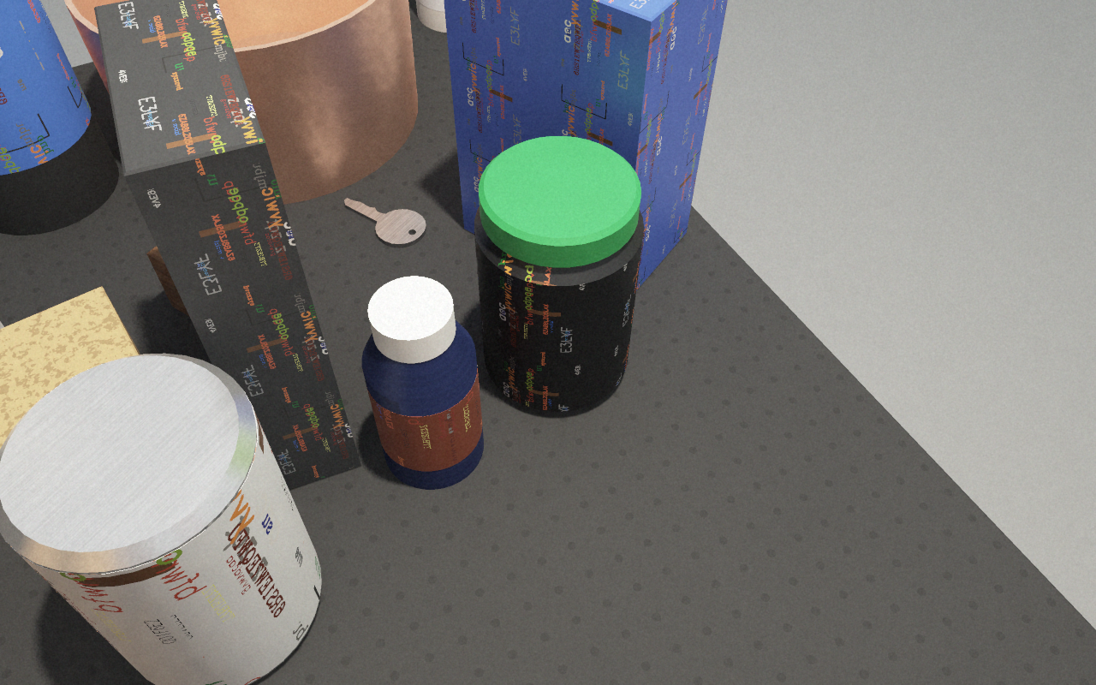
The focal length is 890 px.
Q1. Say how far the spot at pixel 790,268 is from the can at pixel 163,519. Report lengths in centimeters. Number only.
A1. 129.2

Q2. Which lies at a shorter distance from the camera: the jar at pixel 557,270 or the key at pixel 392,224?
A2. jar

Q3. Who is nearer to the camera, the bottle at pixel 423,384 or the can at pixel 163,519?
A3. can

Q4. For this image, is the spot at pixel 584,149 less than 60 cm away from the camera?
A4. yes

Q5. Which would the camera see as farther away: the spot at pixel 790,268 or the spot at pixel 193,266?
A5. spot at pixel 790,268

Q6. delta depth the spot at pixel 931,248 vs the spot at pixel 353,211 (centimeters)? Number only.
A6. 97.8

